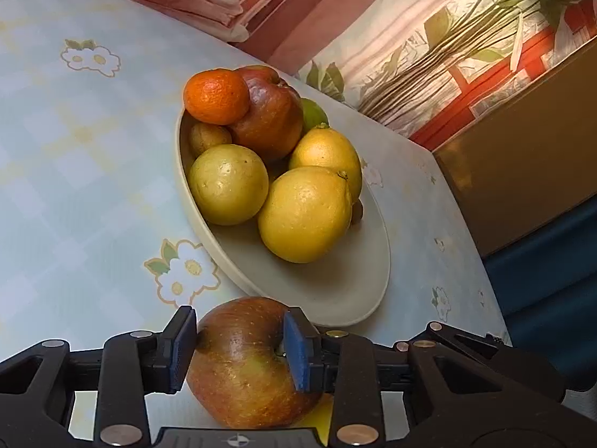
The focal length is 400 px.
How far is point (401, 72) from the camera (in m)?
0.545
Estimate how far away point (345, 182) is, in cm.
21.1
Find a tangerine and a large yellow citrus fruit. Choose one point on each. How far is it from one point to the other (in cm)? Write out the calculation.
Tangerine: pixel (215, 94), depth: about 20.6 cm
Large yellow citrus fruit: pixel (305, 213), depth: about 20.7 cm
Offset in the image plane: about 7.9 cm
Depth offset = 20.7 - 20.6 = 0.1 cm
Total distance = sqrt(offset in the image plane^2 + depth offset^2) = sqrt(7.9^2 + 0.1^2) = 7.9 cm
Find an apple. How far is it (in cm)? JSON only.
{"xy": [239, 378], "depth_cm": 12.3}
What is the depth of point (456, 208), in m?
0.544
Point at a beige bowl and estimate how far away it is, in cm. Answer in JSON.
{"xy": [341, 288], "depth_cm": 25.7}
